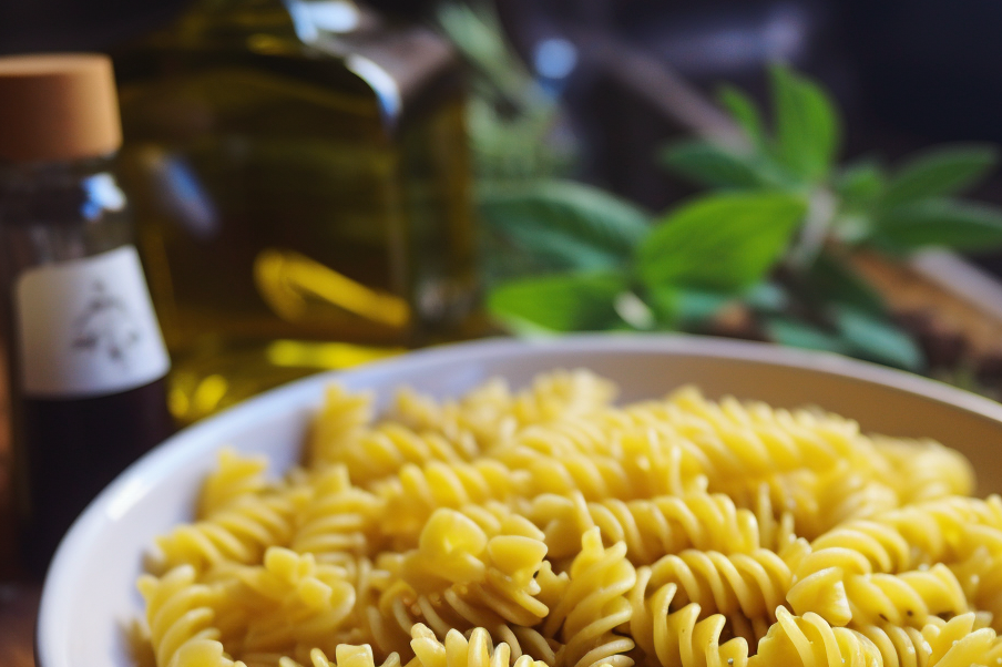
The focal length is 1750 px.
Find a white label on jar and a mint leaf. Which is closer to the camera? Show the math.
White label on jar: pixel (88, 327), depth: about 36.5 cm
Mint leaf: pixel (950, 227), depth: about 47.8 cm
Comparison: 36.5 < 47.8
Answer: white label on jar
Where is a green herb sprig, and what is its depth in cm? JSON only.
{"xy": [745, 233], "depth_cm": 44.5}
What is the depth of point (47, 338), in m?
0.363
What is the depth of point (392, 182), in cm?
43.3
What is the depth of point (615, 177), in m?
0.630
